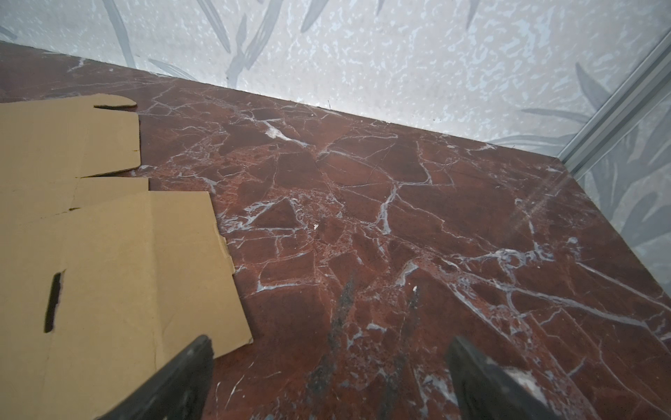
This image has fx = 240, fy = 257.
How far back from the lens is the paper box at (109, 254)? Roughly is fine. 19 cm
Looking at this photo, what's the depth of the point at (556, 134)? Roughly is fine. 39 cm
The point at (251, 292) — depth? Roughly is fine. 18 cm
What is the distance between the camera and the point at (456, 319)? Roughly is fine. 19 cm
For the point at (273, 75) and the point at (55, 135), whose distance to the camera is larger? the point at (273, 75)
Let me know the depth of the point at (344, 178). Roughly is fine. 28 cm
